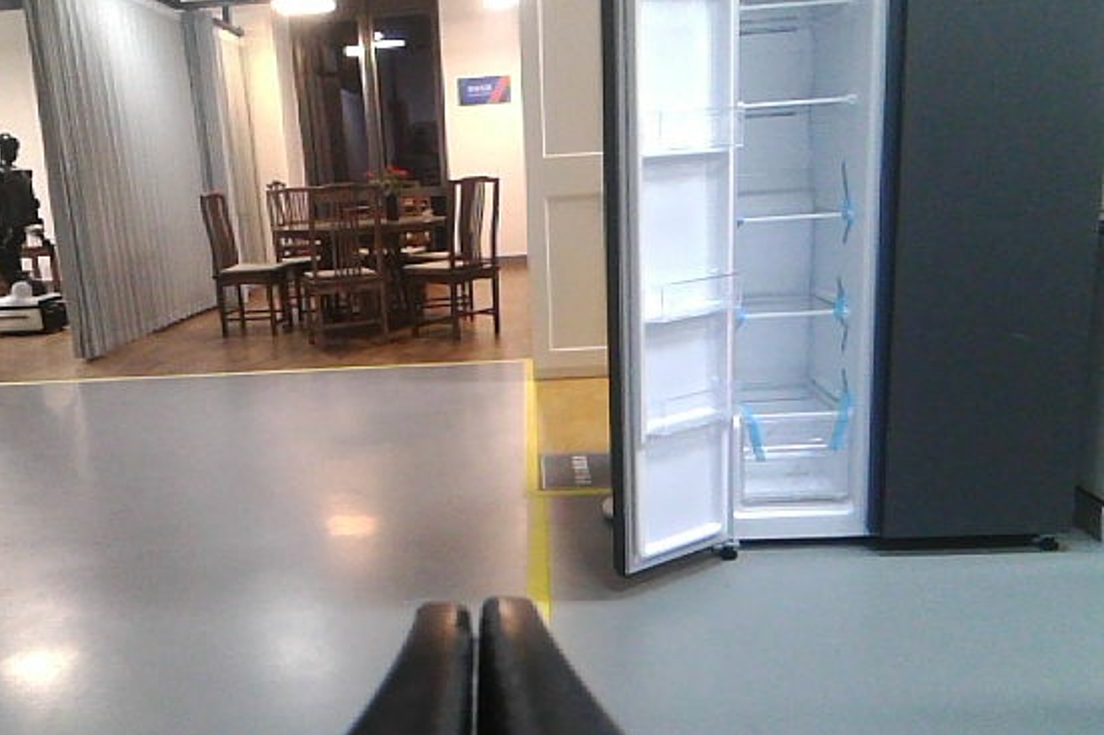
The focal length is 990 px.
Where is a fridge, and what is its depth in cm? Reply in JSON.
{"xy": [782, 223], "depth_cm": 287.9}
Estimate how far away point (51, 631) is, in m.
2.440
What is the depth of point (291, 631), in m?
2.329
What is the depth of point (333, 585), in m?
2.586
